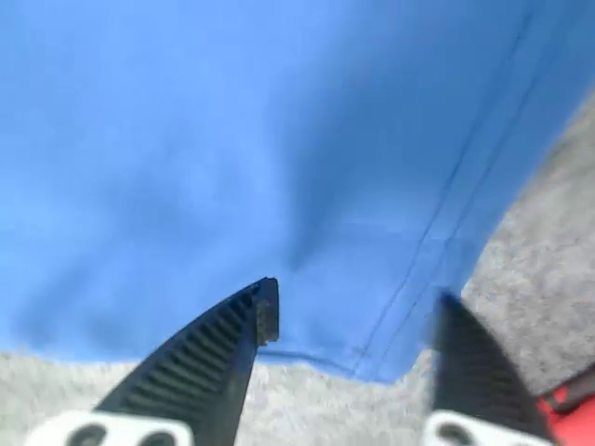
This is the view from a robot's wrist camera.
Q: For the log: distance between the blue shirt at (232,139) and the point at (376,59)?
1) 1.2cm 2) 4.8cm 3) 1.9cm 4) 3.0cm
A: 2)
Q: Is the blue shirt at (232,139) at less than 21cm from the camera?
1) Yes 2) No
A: 1)
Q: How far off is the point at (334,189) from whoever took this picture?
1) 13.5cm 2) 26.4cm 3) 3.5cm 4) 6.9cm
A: 1)
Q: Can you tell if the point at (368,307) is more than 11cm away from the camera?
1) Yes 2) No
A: 1)
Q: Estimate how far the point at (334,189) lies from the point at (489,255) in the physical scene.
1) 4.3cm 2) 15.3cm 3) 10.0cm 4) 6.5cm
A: 4)
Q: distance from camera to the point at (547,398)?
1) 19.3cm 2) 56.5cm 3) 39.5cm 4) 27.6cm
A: 1)
